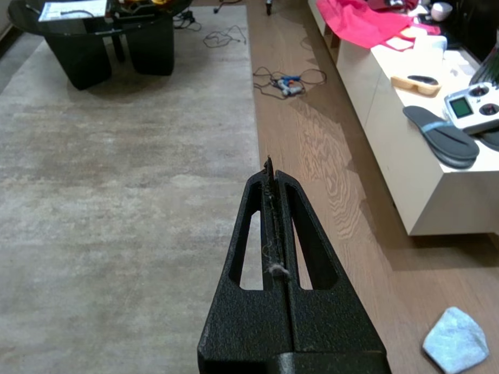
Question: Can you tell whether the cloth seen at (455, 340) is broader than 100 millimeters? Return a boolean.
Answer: True

